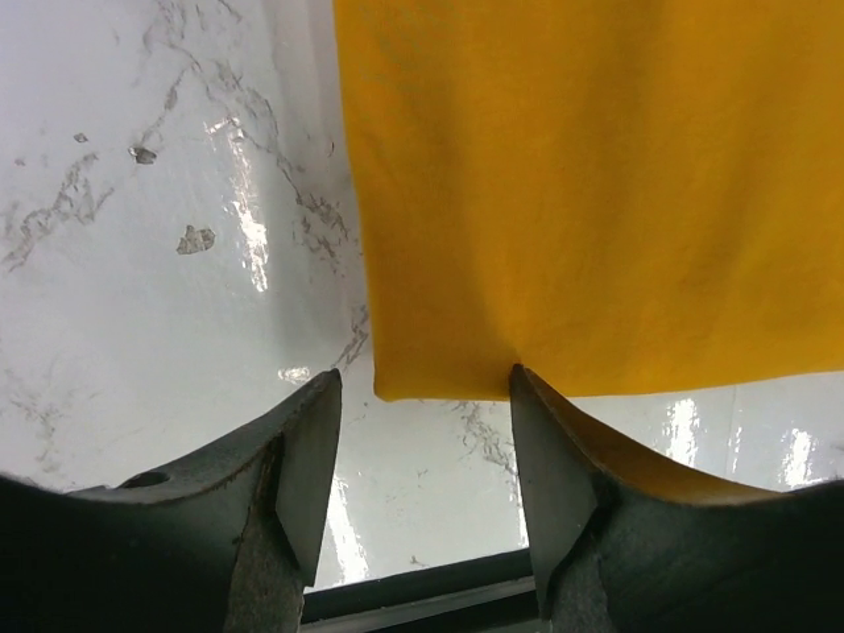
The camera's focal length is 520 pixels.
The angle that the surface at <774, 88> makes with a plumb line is 89°.
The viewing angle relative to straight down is 23°.
